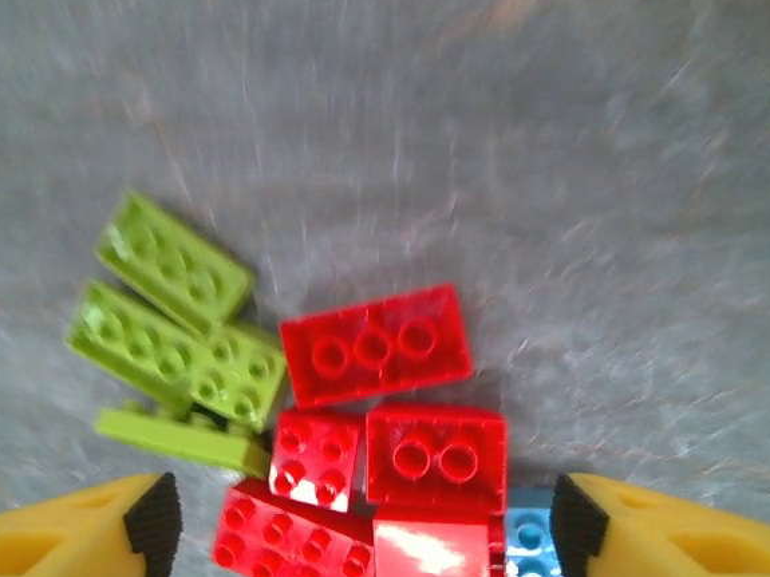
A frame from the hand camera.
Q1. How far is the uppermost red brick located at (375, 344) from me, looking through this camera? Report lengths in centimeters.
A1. 18.6 cm

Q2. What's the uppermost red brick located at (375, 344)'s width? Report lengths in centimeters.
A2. 3.3 cm

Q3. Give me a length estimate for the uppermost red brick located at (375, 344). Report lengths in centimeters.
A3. 6.4 cm

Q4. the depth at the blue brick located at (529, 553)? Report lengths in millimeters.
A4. 171 mm

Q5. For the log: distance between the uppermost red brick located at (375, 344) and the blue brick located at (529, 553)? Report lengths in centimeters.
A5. 8.6 cm

